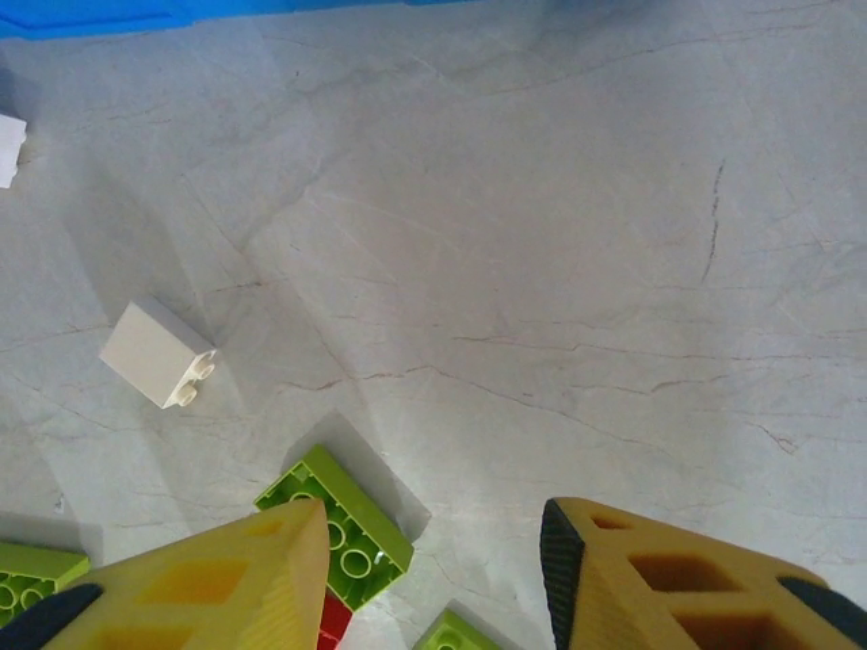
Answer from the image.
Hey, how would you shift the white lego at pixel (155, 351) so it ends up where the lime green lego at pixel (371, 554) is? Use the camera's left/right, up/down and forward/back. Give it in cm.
9.4 centimeters to the right; 8.4 centimeters down; 0.9 centimeters back
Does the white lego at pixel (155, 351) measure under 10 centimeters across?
yes
